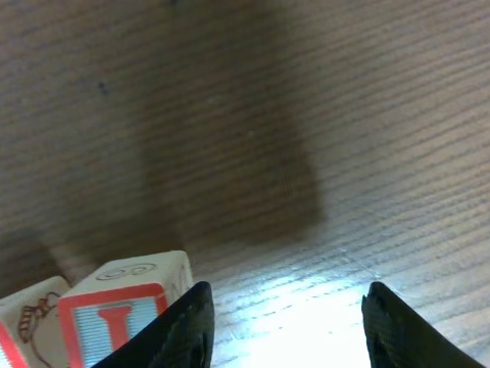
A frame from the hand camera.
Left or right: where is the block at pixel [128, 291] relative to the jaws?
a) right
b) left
b
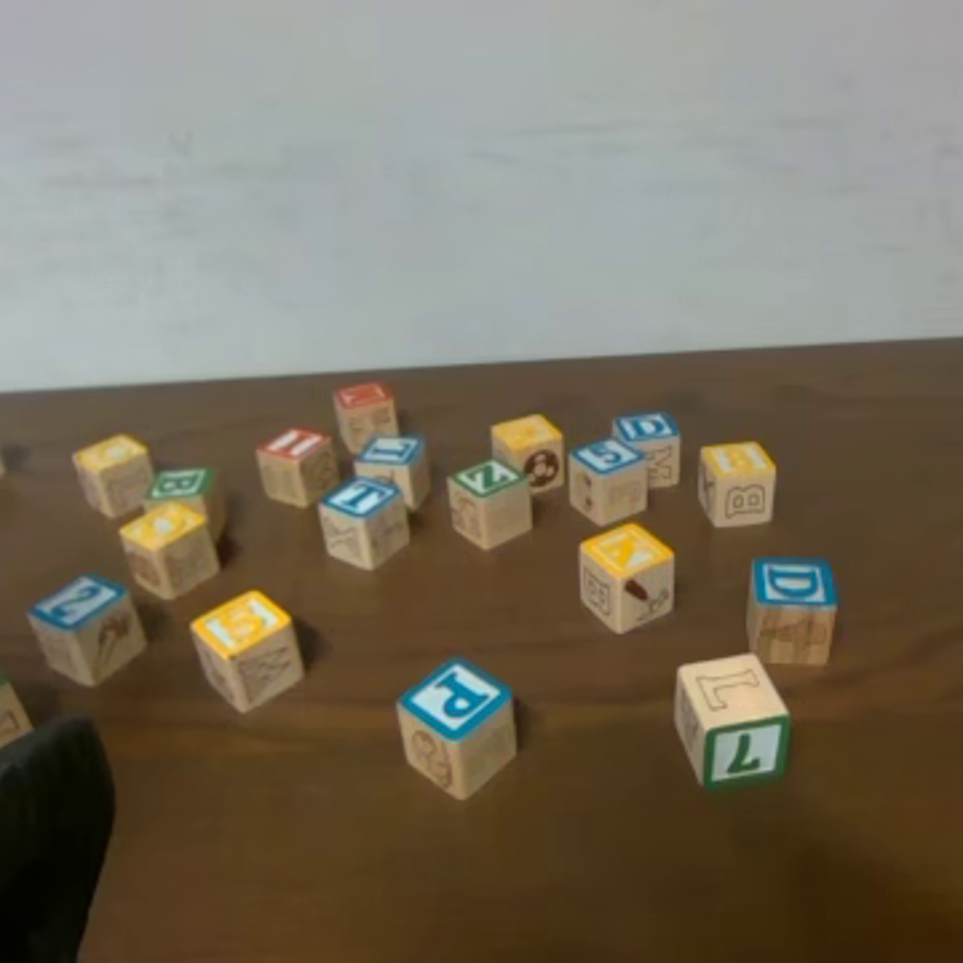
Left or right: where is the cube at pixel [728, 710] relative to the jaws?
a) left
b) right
b
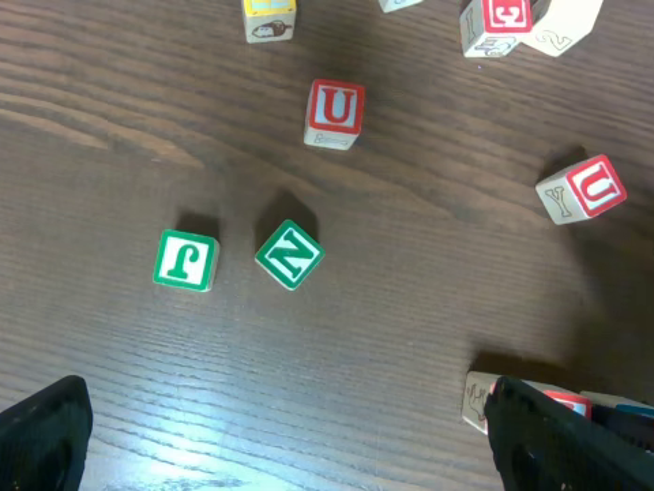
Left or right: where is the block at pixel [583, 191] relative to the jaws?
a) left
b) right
b
